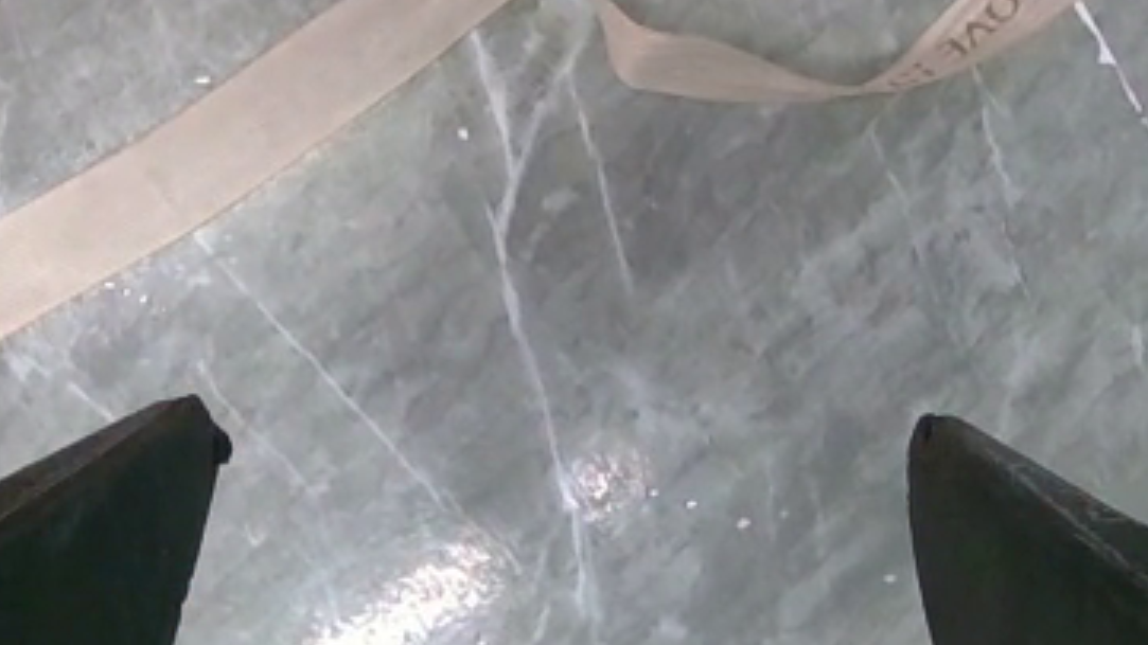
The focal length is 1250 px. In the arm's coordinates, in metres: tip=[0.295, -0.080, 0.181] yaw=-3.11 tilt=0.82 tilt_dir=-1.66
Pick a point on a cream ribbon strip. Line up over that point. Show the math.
Cream ribbon strip: pixel (138, 201)
Spot straight below the gripper: (504, 315)
Offset right in the image ≈ -0.090 m
Offset up in the image ≈ 0.029 m
Image right, in the arm's axes = (cos(yaw), sin(yaw)) = (cos(-3.11), sin(-3.11)) = (-1.000, -0.032)
Image up, in the arm's axes = (-sin(yaw), cos(yaw)) = (0.032, -1.000)
Move = offset right * image right + offset up * image up = -0.090 * (-1.000, -0.032) + 0.029 * (0.032, -1.000) = (0.091, -0.026) m
Target = tip + move = (0.295, -0.080) + (0.091, -0.026) = (0.386, -0.106) m
Distance to move = sqrt(0.091^2 + (-0.026)^2) = 0.095 m
Lined up already (within 0.02 m)? 0.095 >= 0.02, so no
